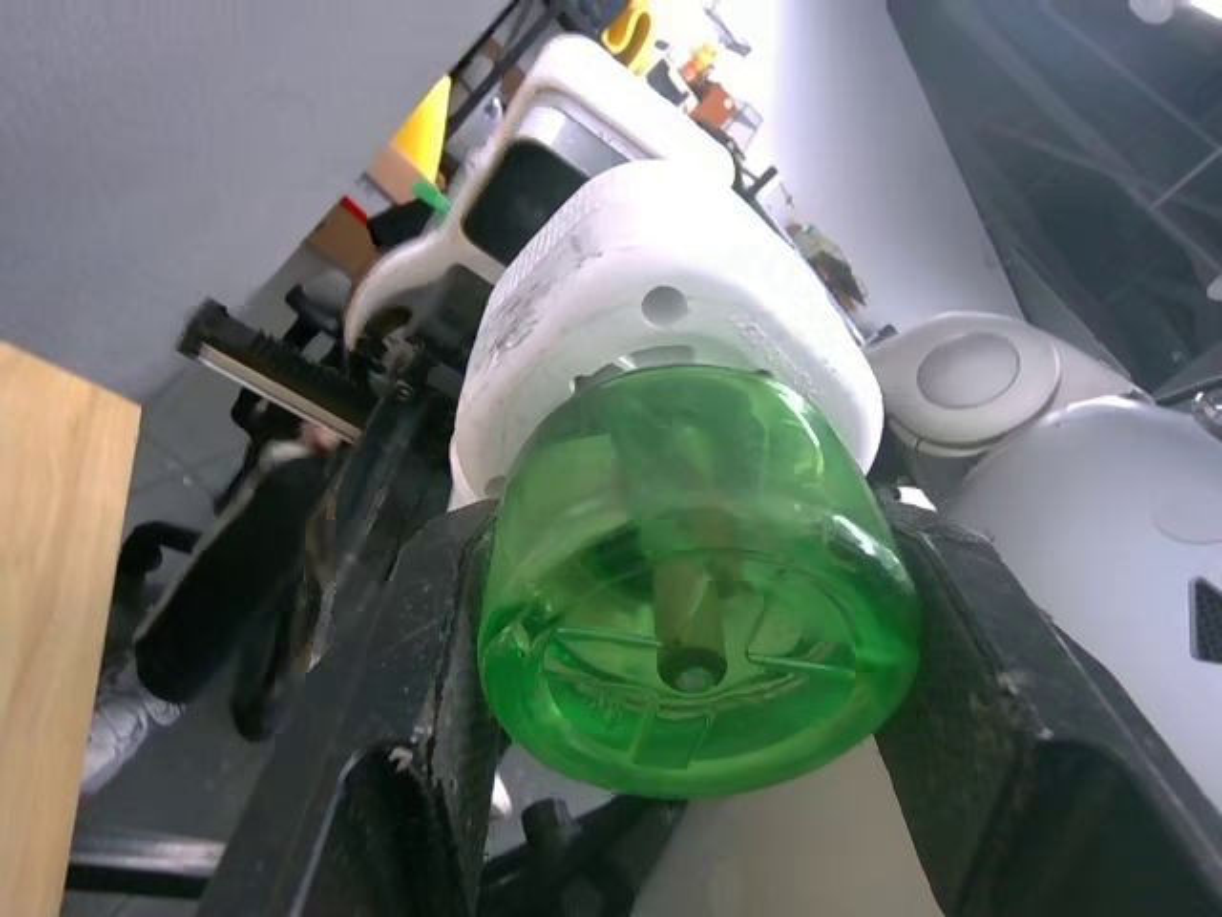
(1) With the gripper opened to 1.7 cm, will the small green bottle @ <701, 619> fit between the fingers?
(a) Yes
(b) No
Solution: b
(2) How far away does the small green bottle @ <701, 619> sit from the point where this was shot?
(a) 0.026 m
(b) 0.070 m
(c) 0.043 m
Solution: b
